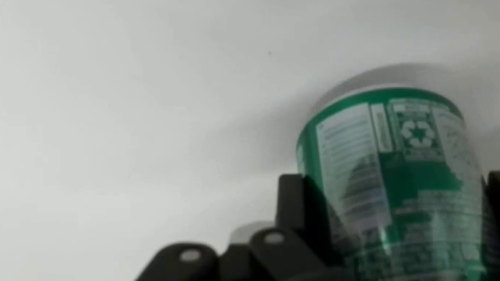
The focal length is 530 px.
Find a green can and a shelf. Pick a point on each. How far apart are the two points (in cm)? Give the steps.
Green can: at (389, 139), depth: about 14.6 cm
Shelf: at (105, 143), depth: about 18.9 cm
Offset in the image plane: about 9.3 cm
Depth offset = 18.9 - 14.6 = 4.3 cm
Distance = sqrt(offset in the image plane^2 + depth offset^2) = sqrt(9.3^2 + 4.3^2) = 10.2 cm
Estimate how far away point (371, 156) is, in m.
0.144
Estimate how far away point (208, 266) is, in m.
0.112
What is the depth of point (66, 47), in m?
0.154
